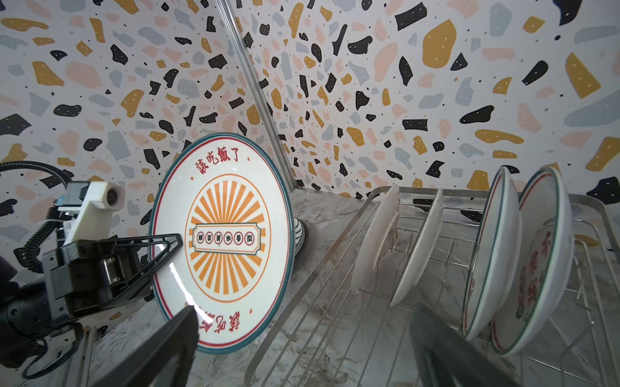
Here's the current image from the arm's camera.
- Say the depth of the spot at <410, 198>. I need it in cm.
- Roughly 57.1cm from the viewpoint.
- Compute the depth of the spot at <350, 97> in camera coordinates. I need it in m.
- Looks like 0.553m.
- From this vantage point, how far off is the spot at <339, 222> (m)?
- 0.611m, roughly.
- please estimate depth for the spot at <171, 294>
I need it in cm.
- The depth is 24.1cm.
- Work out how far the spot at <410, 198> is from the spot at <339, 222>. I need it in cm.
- Looks like 19.5cm.
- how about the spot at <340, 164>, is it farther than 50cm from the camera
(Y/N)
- Y.
